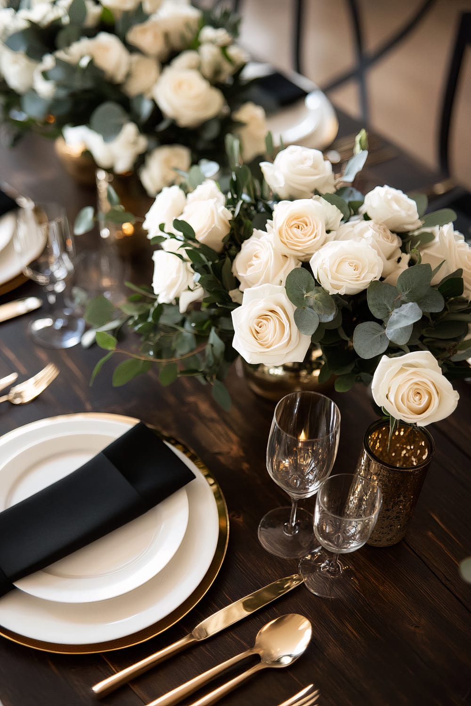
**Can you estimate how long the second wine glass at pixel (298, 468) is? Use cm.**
17.9 centimetres

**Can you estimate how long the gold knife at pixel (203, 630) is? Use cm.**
24.3 centimetres

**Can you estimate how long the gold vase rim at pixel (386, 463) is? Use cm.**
7.6 centimetres

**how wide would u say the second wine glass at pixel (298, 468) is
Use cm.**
6.8 centimetres

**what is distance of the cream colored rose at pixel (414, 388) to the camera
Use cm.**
98.0 centimetres

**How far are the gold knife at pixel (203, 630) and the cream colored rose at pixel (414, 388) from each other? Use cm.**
32.8 centimetres

